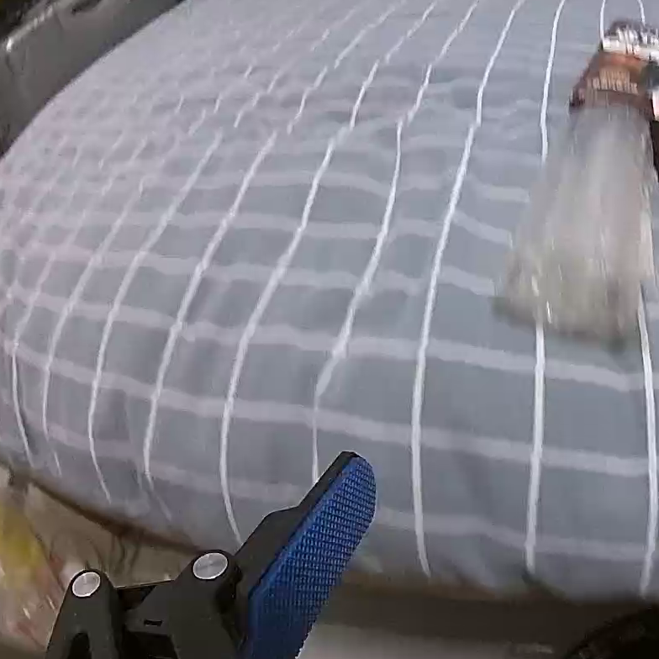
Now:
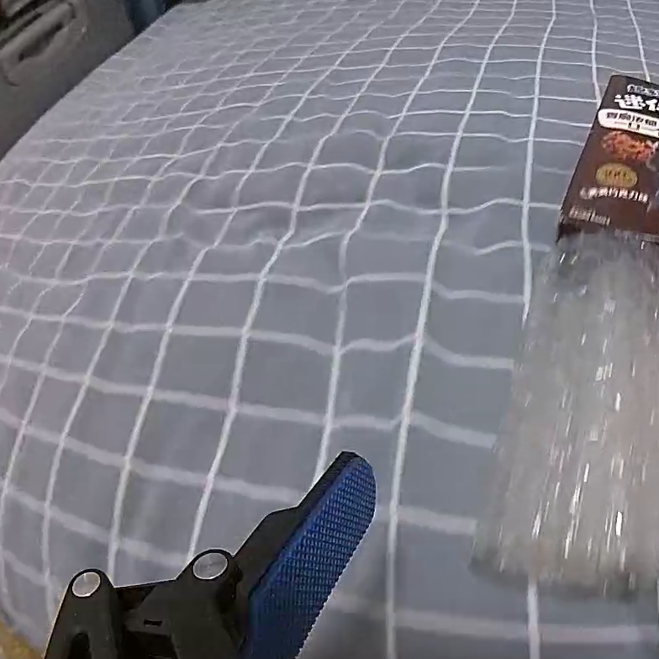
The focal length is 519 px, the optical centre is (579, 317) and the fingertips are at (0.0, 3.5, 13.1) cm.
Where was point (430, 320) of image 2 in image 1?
[469, 168]
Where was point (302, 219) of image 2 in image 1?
[361, 115]
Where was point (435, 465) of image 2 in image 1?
[467, 249]
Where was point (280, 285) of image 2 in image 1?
[345, 152]
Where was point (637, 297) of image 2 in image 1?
[626, 143]
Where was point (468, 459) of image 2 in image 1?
[491, 249]
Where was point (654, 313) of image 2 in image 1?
[639, 154]
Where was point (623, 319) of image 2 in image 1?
[614, 156]
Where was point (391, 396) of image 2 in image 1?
[436, 211]
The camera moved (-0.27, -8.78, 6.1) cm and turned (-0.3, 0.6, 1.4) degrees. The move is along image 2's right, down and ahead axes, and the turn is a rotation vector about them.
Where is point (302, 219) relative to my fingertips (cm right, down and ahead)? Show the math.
Match in image 1: (361, 115)
Lens distortion: too large to triangulate
Depth by eye ≈ 27.1 cm
Right of the camera ≈ -16.4 cm
Down from the camera ≈ -5.8 cm
From the fingertips = (right, down, depth) - fingertips = (-16.4, -5.8, 27.1) - (0.0, 3.5, 13.1) = (-16.4, -9.3, 14.0) cm
Between the fingers? no
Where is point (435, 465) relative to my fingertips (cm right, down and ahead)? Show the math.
Match in image 1: (467, 249)
Lens distortion: small
With the camera's turn undone = (467, 249) rotated by (0.3, -0.6, -1.4) degrees = (460, 249)
Shift in y = 249 - 465 = -216 px
Pixels from centre = 249 - 317 = -68 px
Depth = (focal length · move down - pixels from centre · move ahead) / shift = (519 · (-8.78) - (-68) · 6.1) / (-216) = (-4556.82 - (-414.8)) / (-216) = -4142.02 / (-216) = 19.2 cm
Right of the camera ≈ -5.6 cm
Down from the camera ≈ 5.8 cm
From the fingertips = (right, down, depth) - fingertips = (-5.6, 5.8, 19.2) - (0.0, 3.5, 13.1) = (-5.6, 2.3, 6.1) cm
Between the fingers? no
